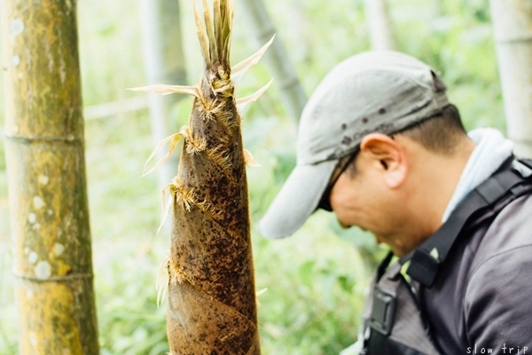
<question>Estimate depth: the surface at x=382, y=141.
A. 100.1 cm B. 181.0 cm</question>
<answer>A</answer>
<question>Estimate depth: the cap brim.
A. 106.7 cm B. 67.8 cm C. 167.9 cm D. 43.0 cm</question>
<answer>A</answer>
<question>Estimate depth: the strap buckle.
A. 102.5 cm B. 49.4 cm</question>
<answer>A</answer>
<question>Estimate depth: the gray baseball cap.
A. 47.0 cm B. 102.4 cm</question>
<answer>B</answer>
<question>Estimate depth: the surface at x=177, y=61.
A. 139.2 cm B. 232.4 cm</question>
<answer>A</answer>
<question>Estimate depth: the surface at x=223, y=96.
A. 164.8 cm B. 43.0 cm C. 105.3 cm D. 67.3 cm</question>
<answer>D</answer>
